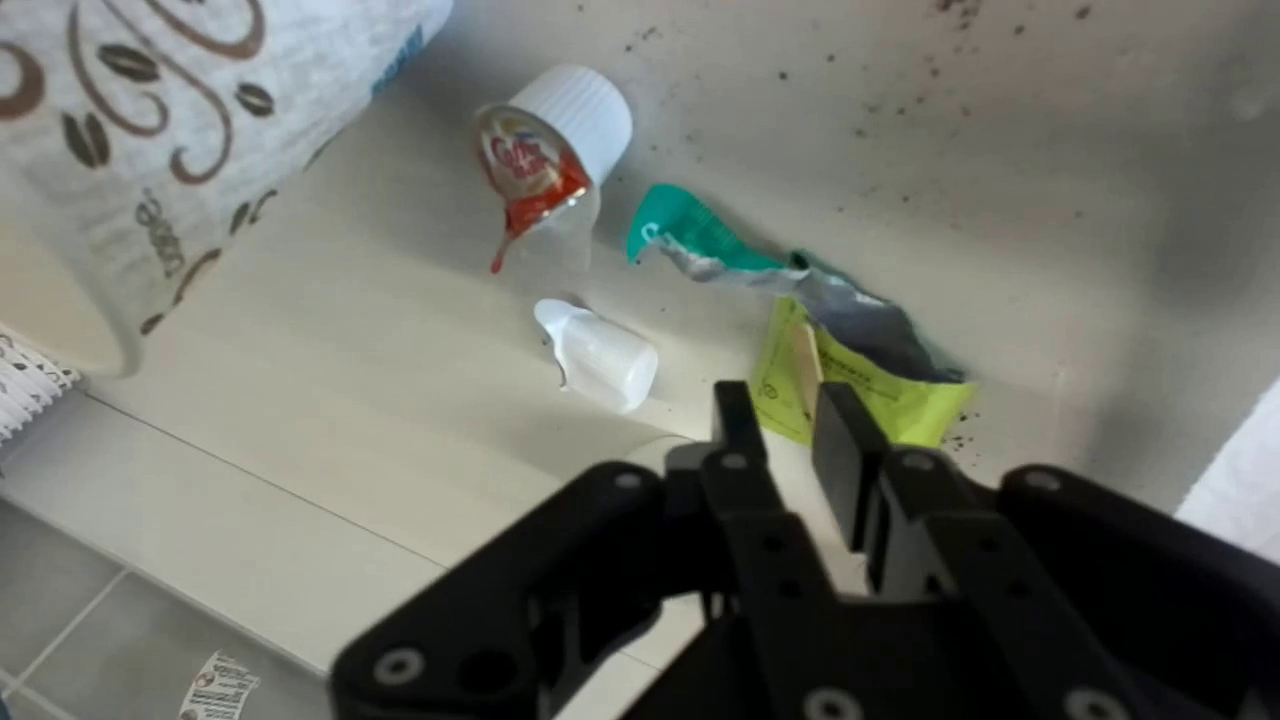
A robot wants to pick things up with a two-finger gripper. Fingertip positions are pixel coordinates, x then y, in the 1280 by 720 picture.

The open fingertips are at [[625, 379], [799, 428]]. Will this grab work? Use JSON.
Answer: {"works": false, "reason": "finger_hits_object"}

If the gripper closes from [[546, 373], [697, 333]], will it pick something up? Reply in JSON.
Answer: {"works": true}

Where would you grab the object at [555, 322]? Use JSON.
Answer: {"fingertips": [[521, 310], [700, 369]]}

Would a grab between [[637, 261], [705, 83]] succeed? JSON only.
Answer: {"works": false, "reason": "slips"}

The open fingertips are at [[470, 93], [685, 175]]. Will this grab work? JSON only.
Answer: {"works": true}

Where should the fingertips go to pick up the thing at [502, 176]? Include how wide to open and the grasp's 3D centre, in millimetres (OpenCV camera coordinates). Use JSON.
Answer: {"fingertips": [[487, 40], [657, 216]], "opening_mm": 59, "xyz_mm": [-17, -58, 183]}

